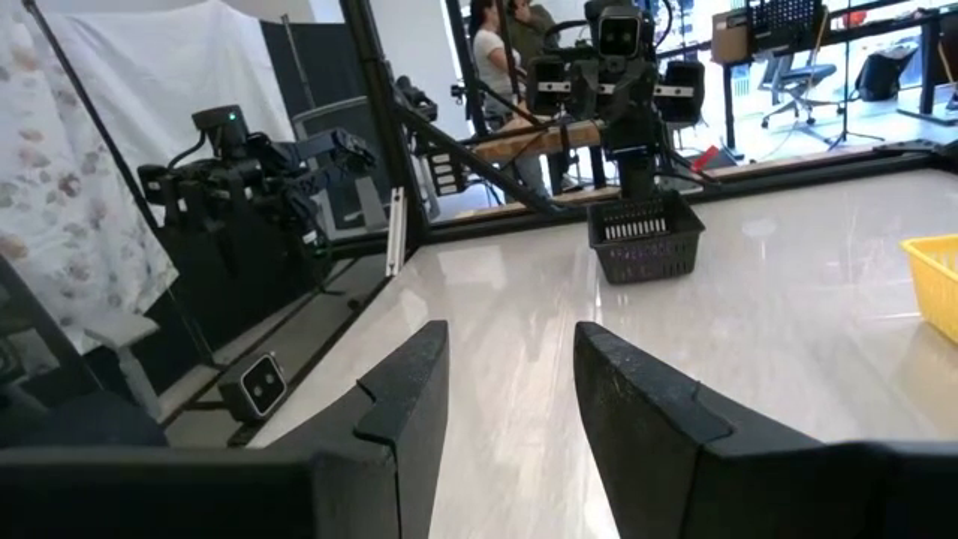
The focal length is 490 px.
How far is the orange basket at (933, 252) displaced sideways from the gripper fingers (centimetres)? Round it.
Right: 32 cm.
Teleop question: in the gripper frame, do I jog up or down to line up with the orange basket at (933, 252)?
Down.
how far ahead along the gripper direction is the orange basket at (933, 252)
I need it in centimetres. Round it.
~24 cm.
